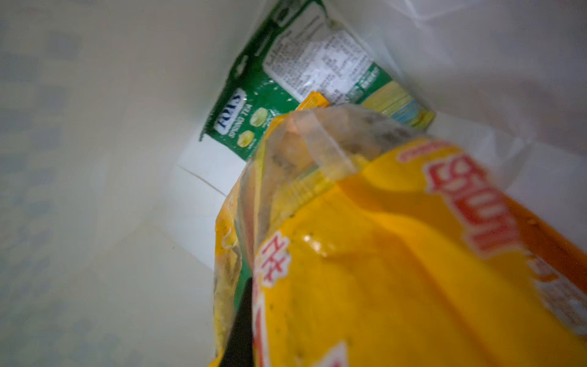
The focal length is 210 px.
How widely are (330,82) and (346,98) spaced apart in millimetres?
19

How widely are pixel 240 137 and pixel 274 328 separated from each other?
0.170 meters

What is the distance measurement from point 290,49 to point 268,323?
0.166 m

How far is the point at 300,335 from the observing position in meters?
0.050

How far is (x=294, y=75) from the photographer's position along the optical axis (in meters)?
0.165

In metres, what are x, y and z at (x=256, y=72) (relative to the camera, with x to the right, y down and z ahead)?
(-0.020, -0.087, 0.169)

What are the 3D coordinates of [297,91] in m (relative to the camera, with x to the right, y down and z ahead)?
(0.013, -0.073, 0.170)

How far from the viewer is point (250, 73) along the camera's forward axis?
17.0cm

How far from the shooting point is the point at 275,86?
172 mm

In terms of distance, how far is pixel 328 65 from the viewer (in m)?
0.159

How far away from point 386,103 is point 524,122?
0.261ft

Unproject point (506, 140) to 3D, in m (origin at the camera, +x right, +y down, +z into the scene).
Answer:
(0.144, -0.027, 0.131)

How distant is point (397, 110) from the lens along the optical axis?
160 millimetres

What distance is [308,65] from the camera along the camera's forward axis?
0.527ft

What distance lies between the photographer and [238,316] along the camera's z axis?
63 mm

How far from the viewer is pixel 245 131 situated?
19.6 cm
